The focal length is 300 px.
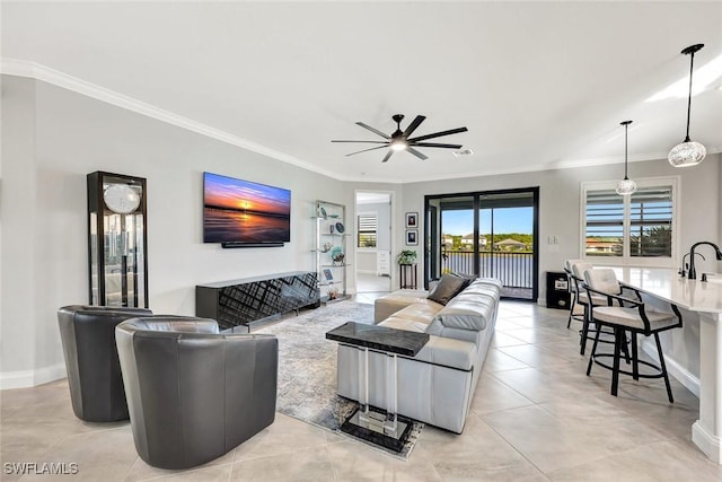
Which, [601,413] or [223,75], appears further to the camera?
[223,75]

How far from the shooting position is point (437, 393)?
200 cm

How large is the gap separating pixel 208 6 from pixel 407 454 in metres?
2.98

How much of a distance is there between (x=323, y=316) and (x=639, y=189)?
5.87m

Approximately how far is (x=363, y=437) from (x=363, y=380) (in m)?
0.34

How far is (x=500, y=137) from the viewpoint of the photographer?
171 inches

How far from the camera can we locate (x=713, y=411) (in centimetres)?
175

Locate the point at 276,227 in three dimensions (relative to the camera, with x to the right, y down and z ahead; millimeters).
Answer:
(-1409, -227, 5109)

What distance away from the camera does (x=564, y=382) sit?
271cm

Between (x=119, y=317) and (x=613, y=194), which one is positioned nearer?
(x=119, y=317)

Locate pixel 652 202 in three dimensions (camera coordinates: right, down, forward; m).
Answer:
(5.03, -0.66, 5.26)

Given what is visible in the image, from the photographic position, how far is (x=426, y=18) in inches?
78.4

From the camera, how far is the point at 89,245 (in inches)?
114

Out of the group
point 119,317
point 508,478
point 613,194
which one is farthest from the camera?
point 613,194

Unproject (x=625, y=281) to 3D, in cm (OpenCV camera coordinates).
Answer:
(253, 39, 292)

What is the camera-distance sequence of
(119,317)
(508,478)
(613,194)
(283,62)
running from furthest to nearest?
(613,194)
(283,62)
(119,317)
(508,478)

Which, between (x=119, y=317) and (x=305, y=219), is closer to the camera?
(x=119, y=317)

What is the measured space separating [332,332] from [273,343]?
41 cm

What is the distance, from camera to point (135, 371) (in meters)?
1.58

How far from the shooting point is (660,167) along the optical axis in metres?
5.15

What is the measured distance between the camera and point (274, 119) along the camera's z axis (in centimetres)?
369

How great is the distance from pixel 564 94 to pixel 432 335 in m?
2.74

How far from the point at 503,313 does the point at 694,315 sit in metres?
2.85
